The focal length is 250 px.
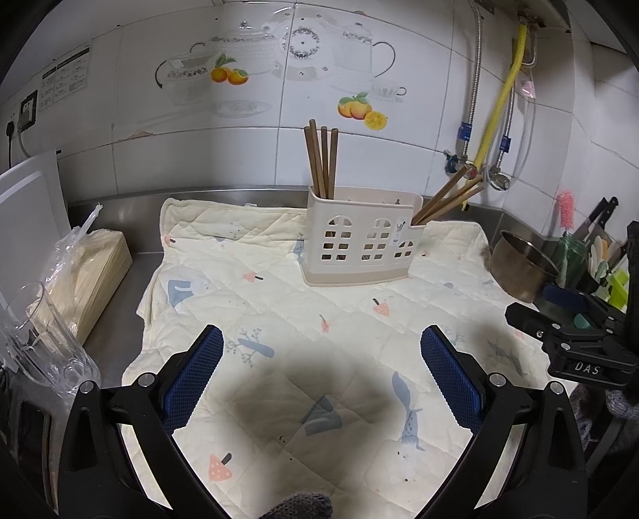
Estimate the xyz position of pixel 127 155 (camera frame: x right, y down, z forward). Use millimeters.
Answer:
(-362, -191, 320)

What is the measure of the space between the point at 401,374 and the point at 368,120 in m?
0.419

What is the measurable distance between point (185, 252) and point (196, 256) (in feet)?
0.076

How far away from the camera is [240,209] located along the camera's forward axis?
394 millimetres

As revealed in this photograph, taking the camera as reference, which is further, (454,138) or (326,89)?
(454,138)

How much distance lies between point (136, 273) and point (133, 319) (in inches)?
4.61

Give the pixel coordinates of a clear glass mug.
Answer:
(44, 339)

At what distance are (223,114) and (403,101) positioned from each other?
33.1cm

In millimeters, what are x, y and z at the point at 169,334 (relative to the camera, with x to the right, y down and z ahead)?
(-189, 95, 253)

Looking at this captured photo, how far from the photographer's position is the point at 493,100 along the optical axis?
0.397 metres

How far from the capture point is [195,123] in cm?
33.5

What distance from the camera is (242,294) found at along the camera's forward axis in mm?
344

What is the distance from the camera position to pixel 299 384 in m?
0.239

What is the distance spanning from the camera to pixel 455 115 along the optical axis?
16.34 inches

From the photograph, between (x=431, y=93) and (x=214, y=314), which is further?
(x=431, y=93)

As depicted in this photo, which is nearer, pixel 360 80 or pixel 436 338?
pixel 436 338

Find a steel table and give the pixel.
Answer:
(116, 339)

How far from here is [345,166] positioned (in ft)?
1.454

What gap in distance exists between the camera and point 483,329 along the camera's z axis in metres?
0.329
